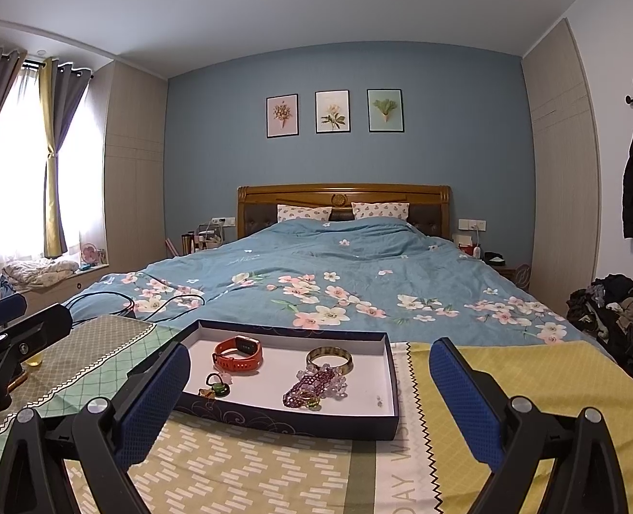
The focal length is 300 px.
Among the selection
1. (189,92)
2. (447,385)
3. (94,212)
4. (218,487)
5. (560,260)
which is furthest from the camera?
(189,92)

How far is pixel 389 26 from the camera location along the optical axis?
1862 mm

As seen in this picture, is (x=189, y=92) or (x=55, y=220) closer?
(x=55, y=220)

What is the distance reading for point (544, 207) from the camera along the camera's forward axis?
192.3cm

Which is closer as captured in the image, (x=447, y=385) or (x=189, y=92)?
(x=447, y=385)

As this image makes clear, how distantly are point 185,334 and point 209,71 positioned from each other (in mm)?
3046

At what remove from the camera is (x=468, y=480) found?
17.0cm

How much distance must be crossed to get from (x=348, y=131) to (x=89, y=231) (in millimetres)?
2487

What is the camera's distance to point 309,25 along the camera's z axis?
1.902m

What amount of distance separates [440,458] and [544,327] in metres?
0.644

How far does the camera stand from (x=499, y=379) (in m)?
0.307

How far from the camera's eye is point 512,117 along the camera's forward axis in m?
1.995

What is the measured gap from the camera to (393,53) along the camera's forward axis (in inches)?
83.52

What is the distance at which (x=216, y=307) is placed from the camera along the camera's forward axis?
0.716m

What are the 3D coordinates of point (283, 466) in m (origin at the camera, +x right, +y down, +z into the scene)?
(-0.027, 0.180, 0.207)

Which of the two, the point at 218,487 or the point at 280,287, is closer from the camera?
the point at 218,487

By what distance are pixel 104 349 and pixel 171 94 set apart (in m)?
3.211

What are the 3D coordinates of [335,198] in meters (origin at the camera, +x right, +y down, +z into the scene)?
(0.155, -0.470, 2.369)

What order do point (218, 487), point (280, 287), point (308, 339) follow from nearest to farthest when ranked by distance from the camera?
point (218, 487) → point (308, 339) → point (280, 287)

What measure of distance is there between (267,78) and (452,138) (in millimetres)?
1751

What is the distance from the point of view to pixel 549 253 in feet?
6.107

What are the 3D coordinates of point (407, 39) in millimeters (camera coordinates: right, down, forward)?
(833, -1952, 2038)

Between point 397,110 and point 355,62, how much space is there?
586 millimetres
